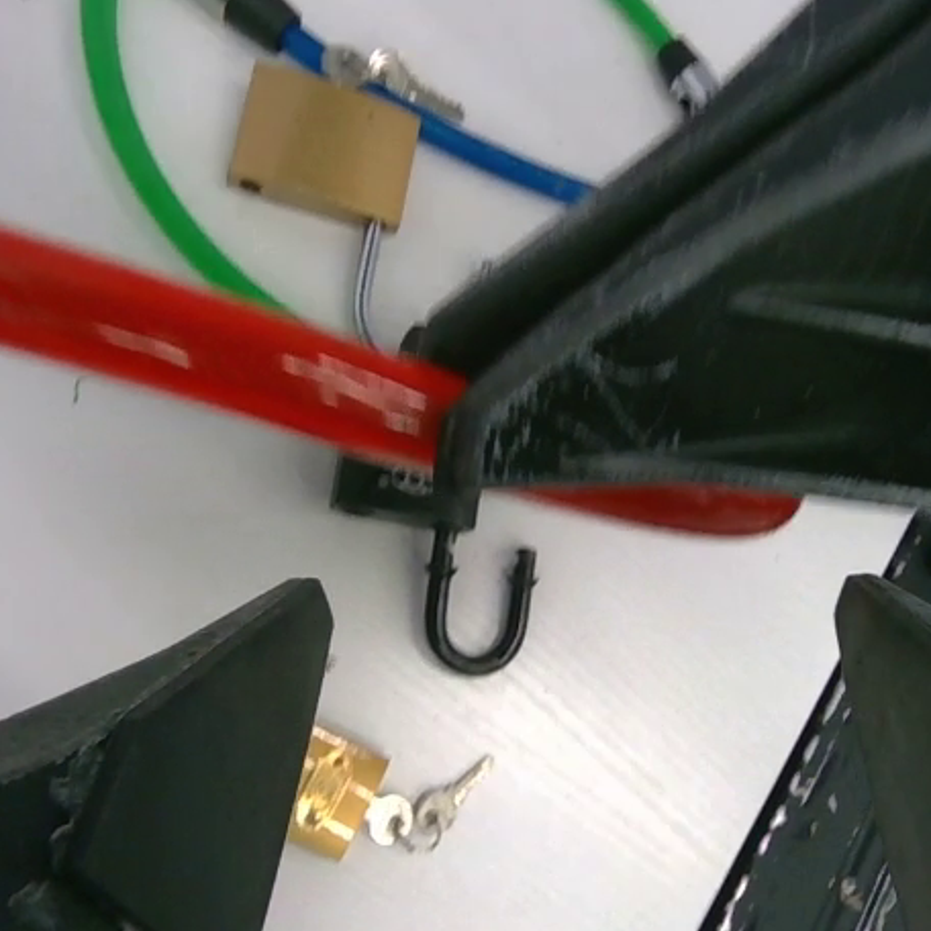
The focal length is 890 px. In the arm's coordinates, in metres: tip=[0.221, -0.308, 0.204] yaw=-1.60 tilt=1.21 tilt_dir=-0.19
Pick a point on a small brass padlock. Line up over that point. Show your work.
Small brass padlock: at (341, 766)
Where the gripper would land: (383, 683)
Offset right in the picture ≈ -0.013 m
Offset up in the picture ≈ -0.029 m
Picture right, in the arm's axes = (cos(yaw), sin(yaw)) = (cos(-1.60), sin(-1.60)) = (-0.029, -1.000)
Picture up, in the arm's axes = (-sin(yaw), cos(yaw)) = (1.000, -0.029)
Move = offset right × picture right + offset up × picture up = -0.013 × (-0.029, -1.000) + (-0.029) × (1.000, -0.029) = (-0.029, 0.014) m
Goal = tip + move = (0.221, -0.308) + (-0.029, 0.014) = (0.192, -0.294) m
Length of the move = √((-0.029)² + 0.014²) = 0.032 m
Lined up already (within 0.02 m)? 0.032 ≥ 0.02, so no
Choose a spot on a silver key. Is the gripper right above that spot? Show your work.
Silver key: at (437, 803)
Where the gripper would land: (383, 683)
Offset right in the picture ≈ 0.022 m
Offset up in the picture ≈ -0.042 m
Picture right, in the arm's axes = (cos(yaw), sin(yaw)) = (cos(-1.60), sin(-1.60)) = (-0.029, -1.000)
Picture up, in the arm's axes = (-sin(yaw), cos(yaw)) = (1.000, -0.029)
Move = offset right × picture right + offset up × picture up = 0.022 × (-0.029, -1.000) + (-0.042) × (1.000, -0.029) = (-0.043, -0.021) m
Goal = tip + move = (0.221, -0.308) + (-0.043, -0.021) = (0.178, -0.329) m
Length of the move = √((-0.043)² + (-0.021)²) = 0.048 m
Lined up (within 0.02 m)? 0.048 ≥ 0.02, so no
